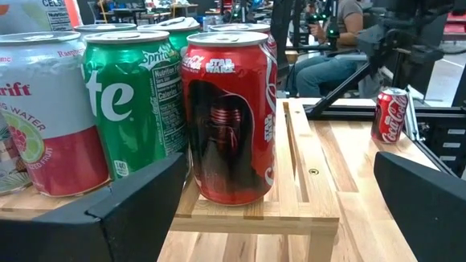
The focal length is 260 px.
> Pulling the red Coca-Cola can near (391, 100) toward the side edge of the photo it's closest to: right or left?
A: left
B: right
B: right
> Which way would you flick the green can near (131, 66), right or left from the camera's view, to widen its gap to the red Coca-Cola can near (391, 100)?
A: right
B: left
B: left
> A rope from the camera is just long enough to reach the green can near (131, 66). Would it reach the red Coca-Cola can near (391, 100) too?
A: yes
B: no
B: no
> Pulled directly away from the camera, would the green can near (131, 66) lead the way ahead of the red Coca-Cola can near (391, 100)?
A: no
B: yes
A: no
